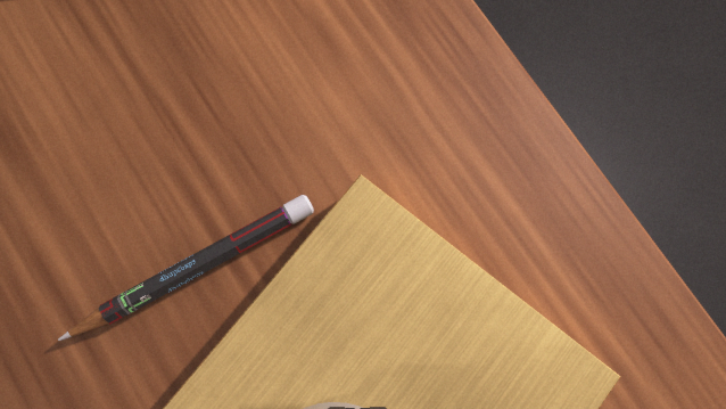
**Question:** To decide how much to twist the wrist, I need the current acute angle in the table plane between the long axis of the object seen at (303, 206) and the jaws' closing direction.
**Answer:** ~30 deg

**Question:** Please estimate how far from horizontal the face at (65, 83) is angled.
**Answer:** ~0 deg

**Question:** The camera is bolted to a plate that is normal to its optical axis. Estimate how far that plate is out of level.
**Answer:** ~16 deg

